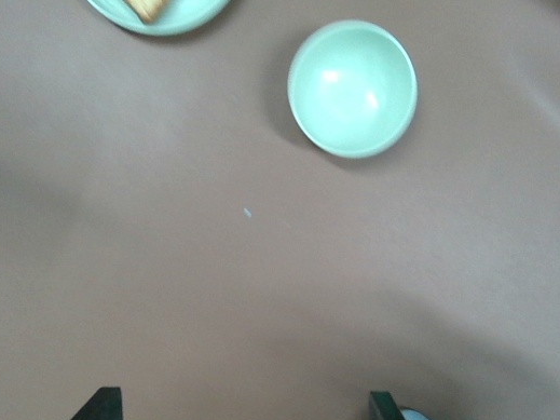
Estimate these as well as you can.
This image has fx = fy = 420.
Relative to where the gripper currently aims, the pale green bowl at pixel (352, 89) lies 4.0 inches to the right and 8.8 inches up.
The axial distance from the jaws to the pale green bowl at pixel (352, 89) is 13.1 inches.
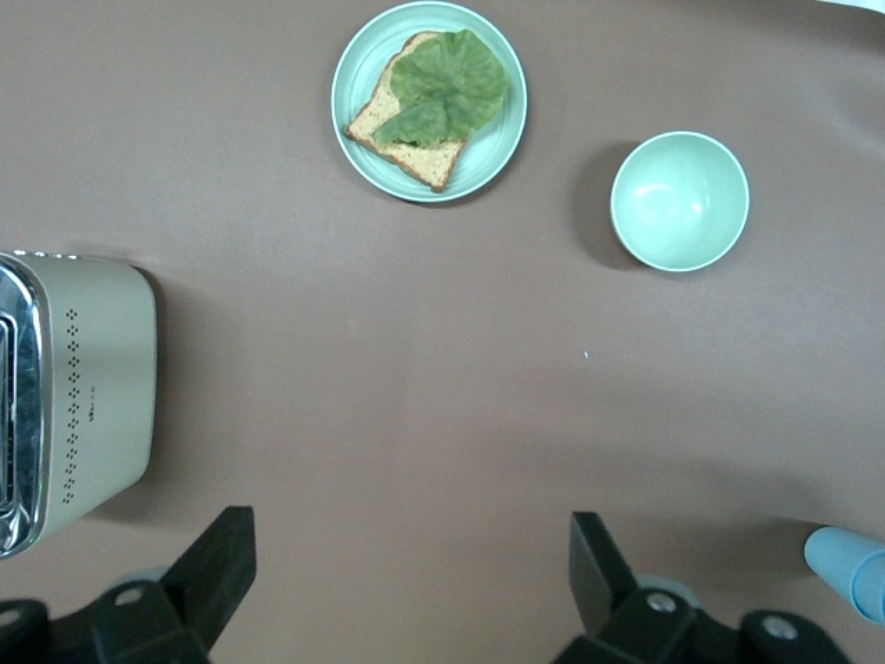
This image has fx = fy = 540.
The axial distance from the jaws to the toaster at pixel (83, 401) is 11.8 inches.
